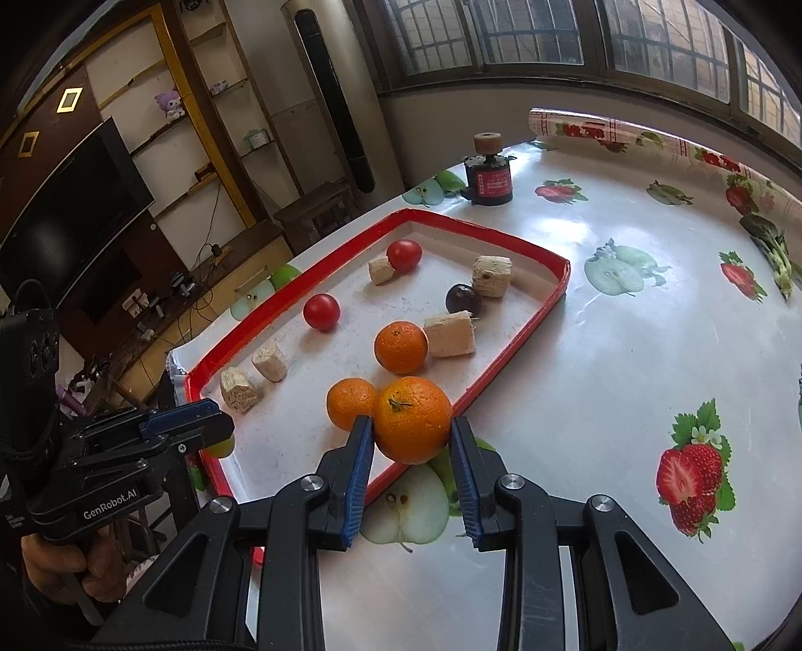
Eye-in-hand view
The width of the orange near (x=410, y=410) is 1.2 inches.
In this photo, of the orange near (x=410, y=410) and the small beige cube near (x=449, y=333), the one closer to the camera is the orange.
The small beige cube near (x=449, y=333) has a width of 1.2 inches.
